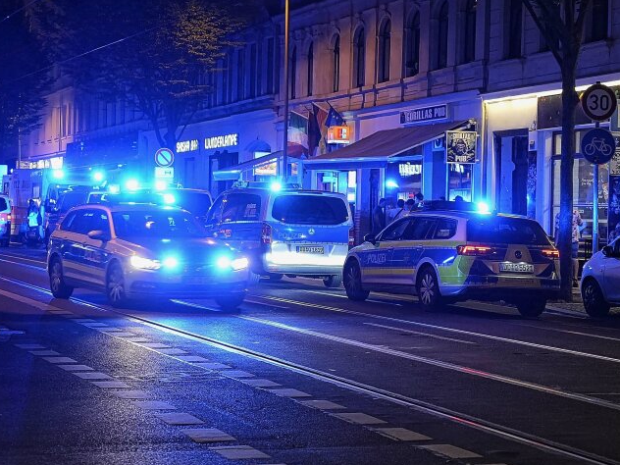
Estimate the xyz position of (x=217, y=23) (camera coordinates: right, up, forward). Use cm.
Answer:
(-361, 814, 5442)

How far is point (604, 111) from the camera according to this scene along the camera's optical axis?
946 inches

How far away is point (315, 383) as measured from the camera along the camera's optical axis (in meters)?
12.5

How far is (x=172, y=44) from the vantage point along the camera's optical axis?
176ft

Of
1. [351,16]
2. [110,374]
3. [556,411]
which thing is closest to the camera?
[556,411]

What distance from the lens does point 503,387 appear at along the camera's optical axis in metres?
12.4

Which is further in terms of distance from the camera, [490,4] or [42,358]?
[490,4]

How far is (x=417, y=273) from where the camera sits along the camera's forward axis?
23.3 m

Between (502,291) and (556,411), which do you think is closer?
(556,411)

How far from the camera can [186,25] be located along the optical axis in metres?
53.3

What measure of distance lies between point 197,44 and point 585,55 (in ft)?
75.6

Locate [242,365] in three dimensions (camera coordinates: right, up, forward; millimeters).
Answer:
(-663, -1312, 13918)

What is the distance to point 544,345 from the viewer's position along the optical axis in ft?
54.7

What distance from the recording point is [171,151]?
52419 mm

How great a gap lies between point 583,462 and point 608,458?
255 millimetres

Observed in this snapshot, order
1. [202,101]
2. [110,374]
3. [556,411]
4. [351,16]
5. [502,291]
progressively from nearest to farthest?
[556,411], [110,374], [502,291], [351,16], [202,101]

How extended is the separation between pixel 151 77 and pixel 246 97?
15.4 ft

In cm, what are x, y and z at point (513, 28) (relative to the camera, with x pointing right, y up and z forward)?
(554, 554, 3791)

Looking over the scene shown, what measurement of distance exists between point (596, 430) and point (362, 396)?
2360 mm

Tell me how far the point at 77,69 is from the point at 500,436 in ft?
155

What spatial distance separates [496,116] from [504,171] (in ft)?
5.01

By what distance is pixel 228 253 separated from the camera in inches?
847

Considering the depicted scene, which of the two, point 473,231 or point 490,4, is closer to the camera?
point 473,231
